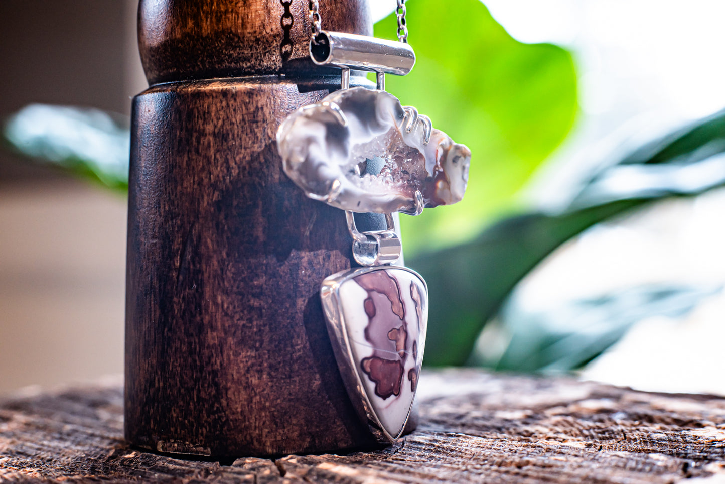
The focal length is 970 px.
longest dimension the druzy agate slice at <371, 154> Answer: 0.04 metres.
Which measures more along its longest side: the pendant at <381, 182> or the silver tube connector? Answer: The pendant.
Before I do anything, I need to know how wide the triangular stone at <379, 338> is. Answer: 0.02 metres.
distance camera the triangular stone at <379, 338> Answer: 0.19 metres.
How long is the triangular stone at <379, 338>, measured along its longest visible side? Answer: 0.03 metres.
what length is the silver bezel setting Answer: 0.03 metres.
